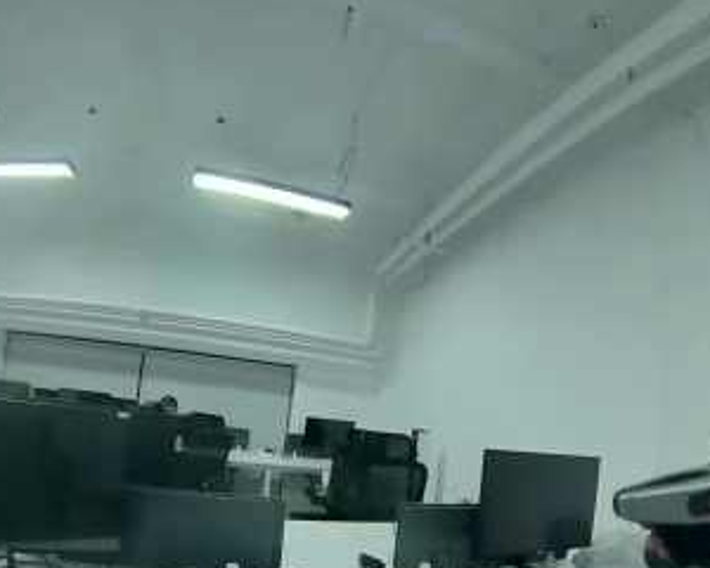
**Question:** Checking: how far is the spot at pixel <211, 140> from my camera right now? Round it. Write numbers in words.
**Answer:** three hundred ten centimetres

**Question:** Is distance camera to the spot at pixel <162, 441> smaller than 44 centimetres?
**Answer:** no

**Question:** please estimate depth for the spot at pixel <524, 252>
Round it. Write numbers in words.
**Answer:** two hundred forty centimetres

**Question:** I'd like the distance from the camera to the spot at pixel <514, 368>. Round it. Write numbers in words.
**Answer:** two hundred fifteen centimetres

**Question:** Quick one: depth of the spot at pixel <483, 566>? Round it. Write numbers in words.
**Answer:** ninety-five centimetres

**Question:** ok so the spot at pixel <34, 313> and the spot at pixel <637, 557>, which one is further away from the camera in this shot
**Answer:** the spot at pixel <34, 313>

